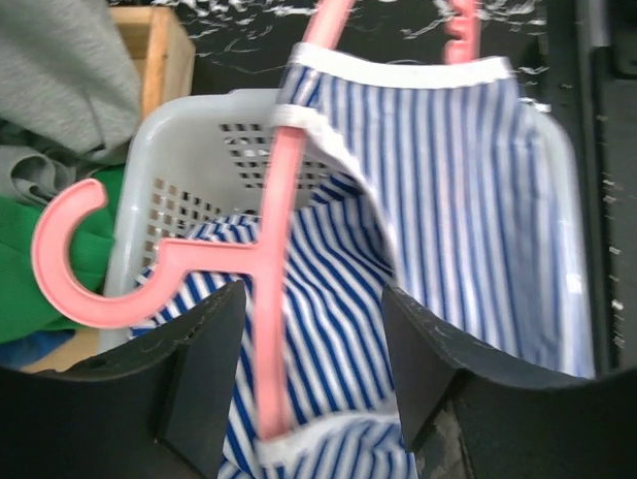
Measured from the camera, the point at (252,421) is 0.212 m away.
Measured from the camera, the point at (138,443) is 0.062 m away.
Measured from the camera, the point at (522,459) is 0.057 m away.
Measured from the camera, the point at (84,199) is 0.211 m away.
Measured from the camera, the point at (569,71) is 0.354 m away.
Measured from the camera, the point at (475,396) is 0.066 m away.
